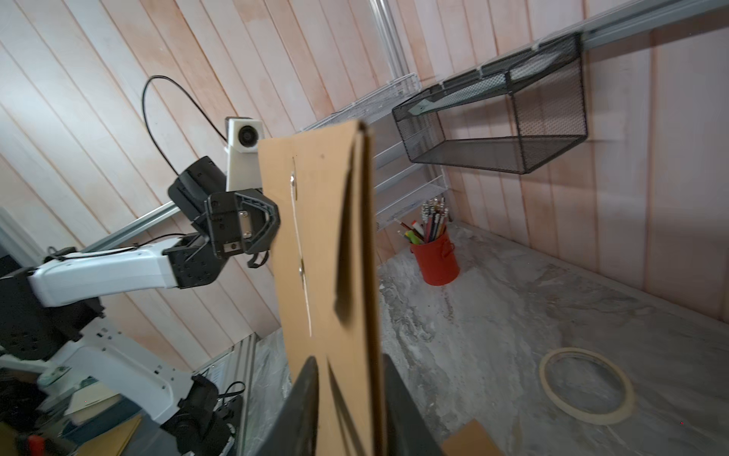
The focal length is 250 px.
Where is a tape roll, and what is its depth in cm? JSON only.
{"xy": [596, 418], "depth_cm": 30.9}
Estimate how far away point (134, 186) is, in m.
0.65
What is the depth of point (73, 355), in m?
0.37
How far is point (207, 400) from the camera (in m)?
0.47
